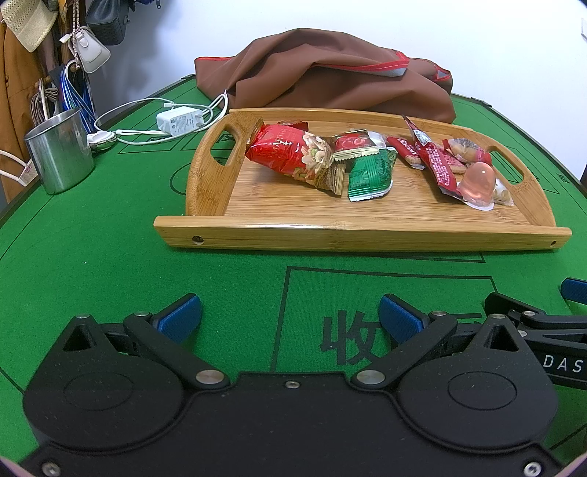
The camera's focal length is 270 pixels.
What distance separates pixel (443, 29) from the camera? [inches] 22.4 in.
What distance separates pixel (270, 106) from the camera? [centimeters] It's about 36.1 cm away.
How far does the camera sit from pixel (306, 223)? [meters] I'd say 0.171 m.
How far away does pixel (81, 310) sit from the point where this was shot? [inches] Somewhere near 5.7 in.
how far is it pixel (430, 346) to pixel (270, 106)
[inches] I'd say 14.5 in.
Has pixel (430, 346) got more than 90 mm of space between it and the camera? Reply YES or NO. NO
